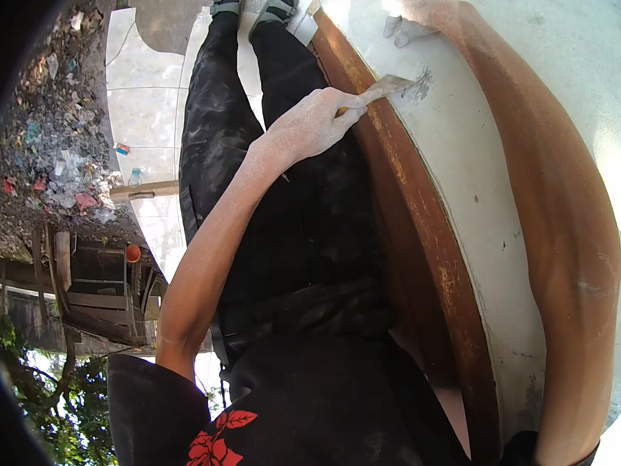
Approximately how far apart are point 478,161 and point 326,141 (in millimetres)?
162

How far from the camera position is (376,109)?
1.053 feet

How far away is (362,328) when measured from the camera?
0.300m

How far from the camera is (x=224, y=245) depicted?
233mm

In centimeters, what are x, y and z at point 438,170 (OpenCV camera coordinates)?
(14.2, -7.2, 23.5)

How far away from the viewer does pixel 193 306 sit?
0.222 metres

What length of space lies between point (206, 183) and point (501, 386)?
0.447 metres

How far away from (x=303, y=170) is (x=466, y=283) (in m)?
0.267

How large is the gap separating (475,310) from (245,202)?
0.843ft

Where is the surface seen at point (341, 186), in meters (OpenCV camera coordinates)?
(0.047, -0.073, 0.365)

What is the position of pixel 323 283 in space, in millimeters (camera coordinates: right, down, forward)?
(17, 68, 317)

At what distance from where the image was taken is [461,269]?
0.211m

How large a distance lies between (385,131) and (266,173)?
7.37 inches

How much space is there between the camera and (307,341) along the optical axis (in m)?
0.266

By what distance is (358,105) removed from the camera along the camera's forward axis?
246mm

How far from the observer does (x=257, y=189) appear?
0.232 metres

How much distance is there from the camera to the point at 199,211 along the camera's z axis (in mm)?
315
